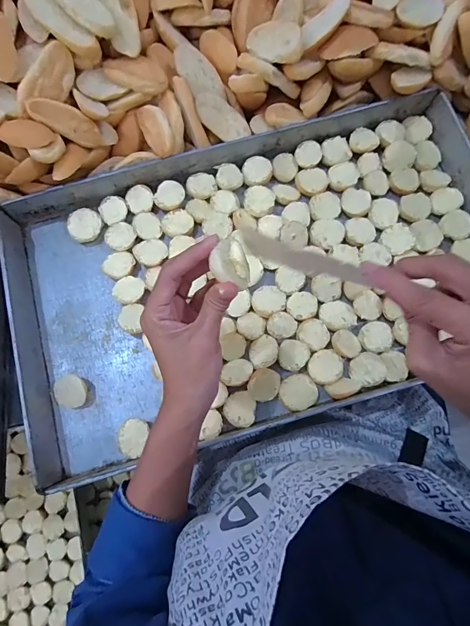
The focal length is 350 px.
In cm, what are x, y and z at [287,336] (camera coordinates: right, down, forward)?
(6.7, 3.1, 45.8)

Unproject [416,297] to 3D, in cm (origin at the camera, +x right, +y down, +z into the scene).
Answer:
(11.7, -1.0, 23.4)

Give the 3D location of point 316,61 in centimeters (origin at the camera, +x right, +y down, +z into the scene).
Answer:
(10.1, -31.6, 46.4)

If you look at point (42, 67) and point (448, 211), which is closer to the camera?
point (42, 67)

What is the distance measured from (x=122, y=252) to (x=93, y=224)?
0.057 metres

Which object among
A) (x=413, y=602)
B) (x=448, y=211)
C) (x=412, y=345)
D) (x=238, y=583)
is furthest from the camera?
(x=448, y=211)

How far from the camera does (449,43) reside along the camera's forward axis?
0.474 m

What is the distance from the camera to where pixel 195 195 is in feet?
1.642

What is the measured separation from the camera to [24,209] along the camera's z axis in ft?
1.541

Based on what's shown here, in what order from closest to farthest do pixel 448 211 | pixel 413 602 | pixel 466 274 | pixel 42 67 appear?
pixel 413 602 → pixel 466 274 → pixel 42 67 → pixel 448 211

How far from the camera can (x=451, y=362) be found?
9.06 inches

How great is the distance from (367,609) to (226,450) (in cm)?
29.7

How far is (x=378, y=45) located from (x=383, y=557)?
545mm

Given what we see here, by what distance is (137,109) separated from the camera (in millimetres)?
478

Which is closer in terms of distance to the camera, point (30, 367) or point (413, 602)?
point (413, 602)

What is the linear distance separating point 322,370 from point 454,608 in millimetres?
287

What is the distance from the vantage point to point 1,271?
0.432 metres

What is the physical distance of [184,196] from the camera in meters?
0.491

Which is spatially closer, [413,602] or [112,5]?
[413,602]

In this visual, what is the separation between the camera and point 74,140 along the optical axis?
44.1 cm

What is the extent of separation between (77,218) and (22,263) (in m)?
0.095

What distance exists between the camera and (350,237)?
0.488 m

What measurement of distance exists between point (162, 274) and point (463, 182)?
17.68 inches
